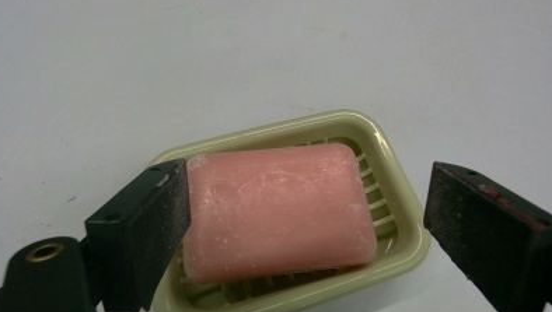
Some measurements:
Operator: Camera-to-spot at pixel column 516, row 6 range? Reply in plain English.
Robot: It's 25.4 cm away.
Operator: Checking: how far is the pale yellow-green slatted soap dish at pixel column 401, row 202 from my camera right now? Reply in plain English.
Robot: Maybe 14.1 cm.
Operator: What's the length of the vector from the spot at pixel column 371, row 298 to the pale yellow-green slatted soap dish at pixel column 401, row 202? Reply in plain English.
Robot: Somewhere around 5.1 cm.
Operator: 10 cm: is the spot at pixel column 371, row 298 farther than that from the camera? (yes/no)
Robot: Yes.
